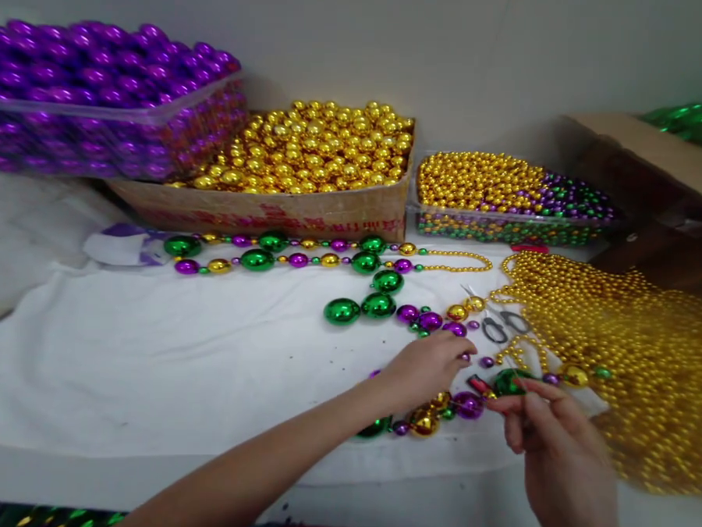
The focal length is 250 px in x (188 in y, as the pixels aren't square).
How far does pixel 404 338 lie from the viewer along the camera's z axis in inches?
15.50

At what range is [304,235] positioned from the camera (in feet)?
1.798

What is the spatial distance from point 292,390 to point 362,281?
0.775ft

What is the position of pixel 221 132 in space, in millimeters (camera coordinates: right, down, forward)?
(-240, -333, 519)

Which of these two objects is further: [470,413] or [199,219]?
[199,219]

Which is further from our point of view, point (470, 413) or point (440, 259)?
point (440, 259)

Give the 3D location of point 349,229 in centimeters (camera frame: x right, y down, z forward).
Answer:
(0.2, -8.9, 49.6)

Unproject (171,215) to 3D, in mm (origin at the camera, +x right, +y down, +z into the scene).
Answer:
(-357, -130, 572)

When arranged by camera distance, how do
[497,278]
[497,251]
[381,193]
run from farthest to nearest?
[497,251]
[497,278]
[381,193]

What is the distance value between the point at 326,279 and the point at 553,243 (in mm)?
513

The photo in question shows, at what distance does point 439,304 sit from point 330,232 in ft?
0.937

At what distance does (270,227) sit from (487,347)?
49.0cm

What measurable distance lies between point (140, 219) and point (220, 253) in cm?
21.7

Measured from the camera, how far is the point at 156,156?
39.8cm

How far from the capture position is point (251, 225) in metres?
0.544

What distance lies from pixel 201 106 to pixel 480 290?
62.4cm

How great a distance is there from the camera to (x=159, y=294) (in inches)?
19.41

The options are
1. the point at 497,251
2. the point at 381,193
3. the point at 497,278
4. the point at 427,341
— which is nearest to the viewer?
the point at 427,341

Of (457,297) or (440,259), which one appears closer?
(457,297)

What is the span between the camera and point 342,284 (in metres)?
0.475

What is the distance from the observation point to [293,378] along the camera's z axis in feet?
1.199

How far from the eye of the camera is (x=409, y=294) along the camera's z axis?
0.448 metres

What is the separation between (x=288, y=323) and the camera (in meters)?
0.431
